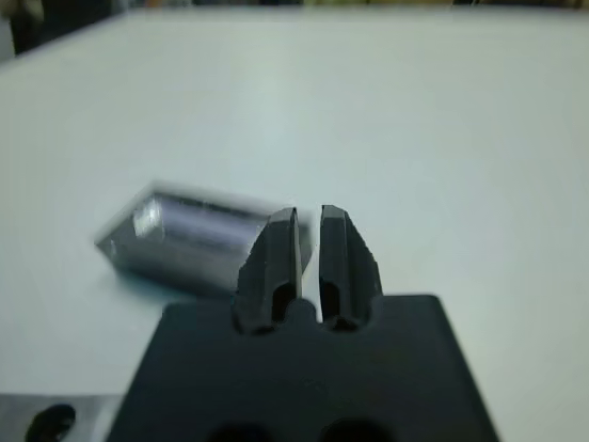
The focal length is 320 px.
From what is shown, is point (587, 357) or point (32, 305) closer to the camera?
point (587, 357)

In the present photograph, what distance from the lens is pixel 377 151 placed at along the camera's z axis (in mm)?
257

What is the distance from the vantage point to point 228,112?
1.116 feet

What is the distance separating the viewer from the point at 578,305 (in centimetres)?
14.5

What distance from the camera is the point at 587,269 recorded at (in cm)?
15.8

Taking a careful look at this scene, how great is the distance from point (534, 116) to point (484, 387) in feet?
0.80

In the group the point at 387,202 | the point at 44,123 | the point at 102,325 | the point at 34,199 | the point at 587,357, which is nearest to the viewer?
the point at 587,357

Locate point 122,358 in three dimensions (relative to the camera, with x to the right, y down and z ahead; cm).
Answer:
(-8.5, 6.7, 15.8)

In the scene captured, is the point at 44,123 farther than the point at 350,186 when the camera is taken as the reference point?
Yes

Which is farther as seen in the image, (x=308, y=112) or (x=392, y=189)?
(x=308, y=112)

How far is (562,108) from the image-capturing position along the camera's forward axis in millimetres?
267

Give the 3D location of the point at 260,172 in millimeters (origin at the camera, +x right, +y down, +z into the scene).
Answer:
(-27, -39, 256)

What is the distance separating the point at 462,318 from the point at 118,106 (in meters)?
0.42

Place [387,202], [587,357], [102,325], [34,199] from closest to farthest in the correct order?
[587,357]
[102,325]
[387,202]
[34,199]

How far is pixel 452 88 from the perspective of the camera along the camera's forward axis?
31.8 cm

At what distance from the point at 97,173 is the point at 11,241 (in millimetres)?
82

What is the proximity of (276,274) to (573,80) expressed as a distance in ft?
1.27

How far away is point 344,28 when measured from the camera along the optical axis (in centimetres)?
50.3

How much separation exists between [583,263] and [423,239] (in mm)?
83

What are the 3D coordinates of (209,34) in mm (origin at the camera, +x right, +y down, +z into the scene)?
(-147, -324, 565)

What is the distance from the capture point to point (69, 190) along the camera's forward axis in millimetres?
270

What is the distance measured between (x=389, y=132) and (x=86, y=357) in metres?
0.26

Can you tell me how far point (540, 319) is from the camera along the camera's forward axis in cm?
14.3
